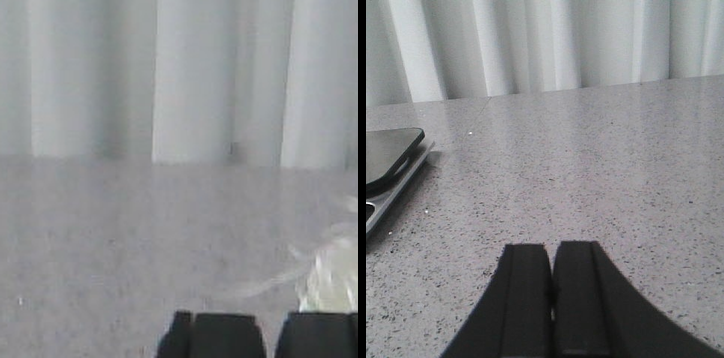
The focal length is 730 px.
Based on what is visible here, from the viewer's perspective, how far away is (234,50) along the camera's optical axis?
716 millimetres

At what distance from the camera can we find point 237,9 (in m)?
0.71

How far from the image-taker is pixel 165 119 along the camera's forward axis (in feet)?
2.34

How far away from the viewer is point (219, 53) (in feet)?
2.32

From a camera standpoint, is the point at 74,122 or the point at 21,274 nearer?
the point at 21,274

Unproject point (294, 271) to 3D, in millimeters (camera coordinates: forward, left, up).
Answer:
(456, -72, -58)

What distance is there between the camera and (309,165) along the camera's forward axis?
0.71 meters

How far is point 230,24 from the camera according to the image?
0.70 m

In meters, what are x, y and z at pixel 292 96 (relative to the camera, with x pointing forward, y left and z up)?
(0.694, -0.108, 0.079)

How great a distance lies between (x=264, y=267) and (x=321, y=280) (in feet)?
0.44

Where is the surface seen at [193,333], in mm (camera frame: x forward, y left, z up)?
(107, -2, -23)

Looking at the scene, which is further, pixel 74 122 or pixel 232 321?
pixel 74 122

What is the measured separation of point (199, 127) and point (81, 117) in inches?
4.51

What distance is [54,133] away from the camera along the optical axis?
731 mm

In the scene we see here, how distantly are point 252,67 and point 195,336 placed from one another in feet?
2.09

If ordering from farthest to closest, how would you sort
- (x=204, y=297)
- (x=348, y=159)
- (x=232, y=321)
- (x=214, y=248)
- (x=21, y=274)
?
(x=348, y=159), (x=214, y=248), (x=21, y=274), (x=204, y=297), (x=232, y=321)

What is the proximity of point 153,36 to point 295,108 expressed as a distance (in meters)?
0.15

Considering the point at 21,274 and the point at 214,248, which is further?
the point at 214,248

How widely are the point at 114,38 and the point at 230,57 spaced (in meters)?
0.11

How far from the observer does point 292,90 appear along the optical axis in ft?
2.27

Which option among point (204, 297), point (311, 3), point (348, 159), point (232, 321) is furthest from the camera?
point (348, 159)

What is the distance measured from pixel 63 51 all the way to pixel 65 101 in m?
0.05

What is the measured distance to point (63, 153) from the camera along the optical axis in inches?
28.89
